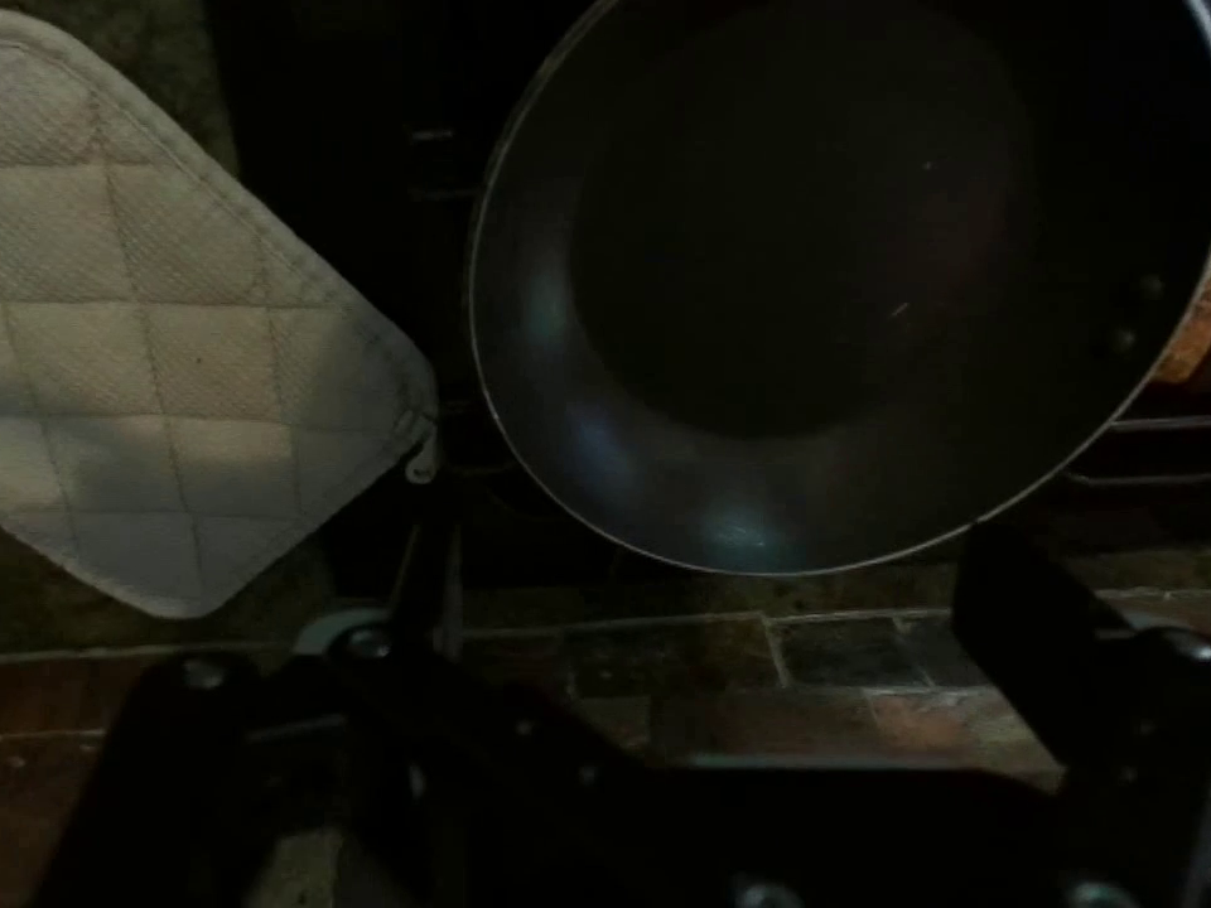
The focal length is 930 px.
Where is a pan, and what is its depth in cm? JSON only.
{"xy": [853, 252], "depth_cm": 28.1}
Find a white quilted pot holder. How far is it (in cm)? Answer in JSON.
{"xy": [93, 341], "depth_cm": 34.7}
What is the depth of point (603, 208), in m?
0.269
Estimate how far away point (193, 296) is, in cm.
33.6
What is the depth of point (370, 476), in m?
0.382
